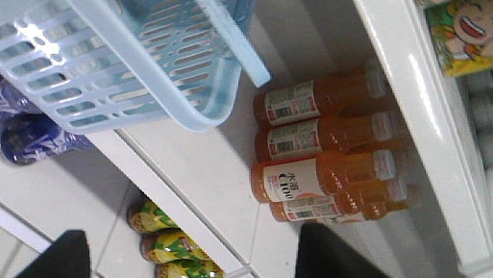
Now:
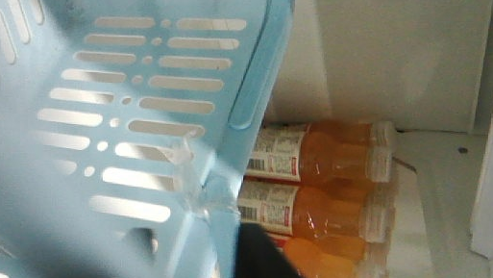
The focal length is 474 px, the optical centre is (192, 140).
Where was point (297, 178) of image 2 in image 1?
[317, 113]
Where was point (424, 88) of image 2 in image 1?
hidden
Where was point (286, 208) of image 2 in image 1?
[313, 132]
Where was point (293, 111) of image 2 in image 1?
[305, 72]
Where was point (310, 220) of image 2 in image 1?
[334, 138]
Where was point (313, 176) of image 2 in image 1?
[329, 107]
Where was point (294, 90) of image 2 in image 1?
[300, 54]
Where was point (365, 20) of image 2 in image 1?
out of view
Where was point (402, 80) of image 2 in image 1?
hidden
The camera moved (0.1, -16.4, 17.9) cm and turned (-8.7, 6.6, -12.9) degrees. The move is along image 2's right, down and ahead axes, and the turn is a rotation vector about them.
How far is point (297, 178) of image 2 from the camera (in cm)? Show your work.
In image 1: (317, 113)
Lens distortion: small
Corrected for the turn = (317, 113) rotated by (8.7, -6.6, 12.9) degrees = (273, 64)
Shift in y = 64 - 178 = -114 px
Pixels from centre = 64 - 140 = -76 px
Depth = (focal length * move down - pixels from centre * move ahead) / shift = (474 * (-16.4) - (-76) * 17.9) / (-114) = (-7773.6 - (-1360.4)) / (-114) = -6413.2 / (-114) = 56.3 cm
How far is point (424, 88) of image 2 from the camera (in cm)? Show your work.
In image 1: hidden, so can't triangulate
Estimated depth ≈ 55.0 cm
